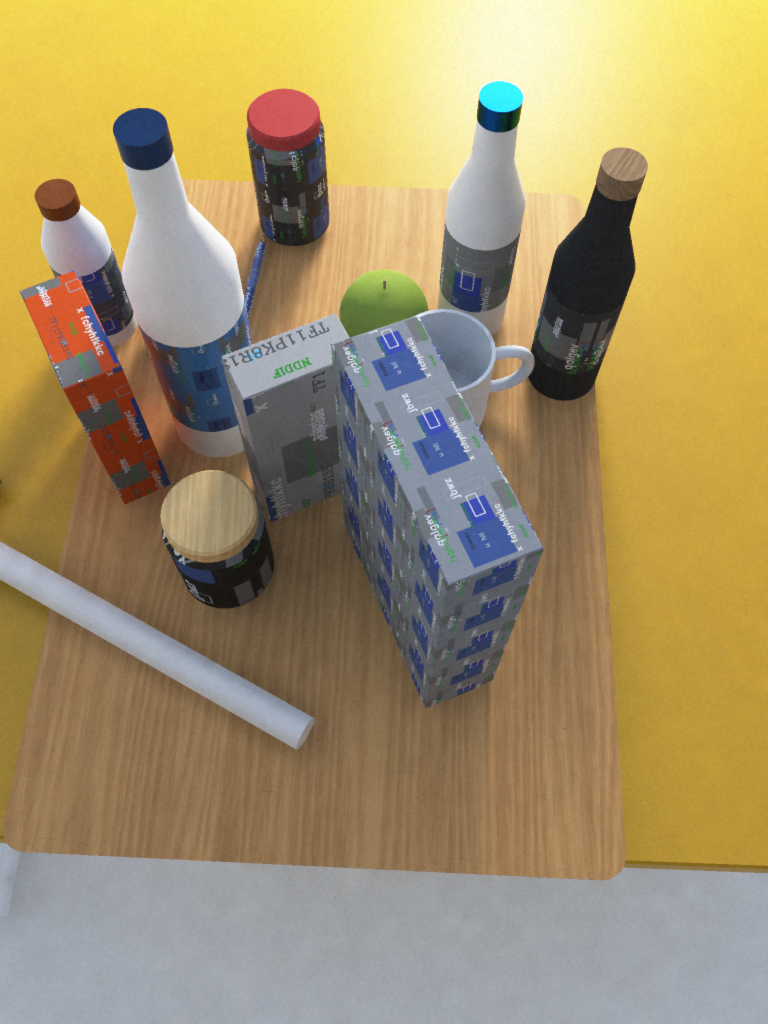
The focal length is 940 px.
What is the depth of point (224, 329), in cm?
63.6
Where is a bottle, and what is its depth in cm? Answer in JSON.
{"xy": [588, 283], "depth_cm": 66.8}
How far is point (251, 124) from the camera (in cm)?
76.3
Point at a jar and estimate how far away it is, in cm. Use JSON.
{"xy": [288, 166], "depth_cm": 77.8}
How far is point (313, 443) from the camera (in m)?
0.670
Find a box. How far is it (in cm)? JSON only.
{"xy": [428, 510], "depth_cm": 48.2}
